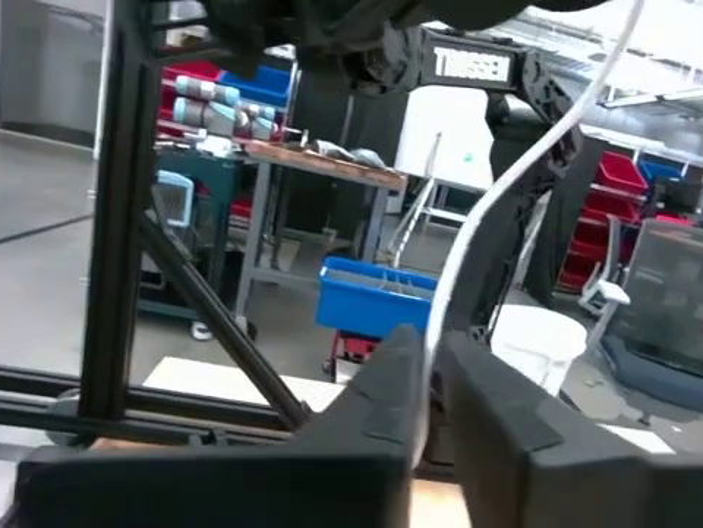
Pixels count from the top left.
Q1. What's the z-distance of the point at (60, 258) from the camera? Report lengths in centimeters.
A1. 297.2 cm.

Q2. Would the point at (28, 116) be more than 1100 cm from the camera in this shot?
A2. Nope.

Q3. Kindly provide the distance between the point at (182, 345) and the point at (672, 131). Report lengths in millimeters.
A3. 4906 mm.

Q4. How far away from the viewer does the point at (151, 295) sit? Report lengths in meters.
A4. 2.399 m.

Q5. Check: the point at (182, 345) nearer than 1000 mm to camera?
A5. Nope.

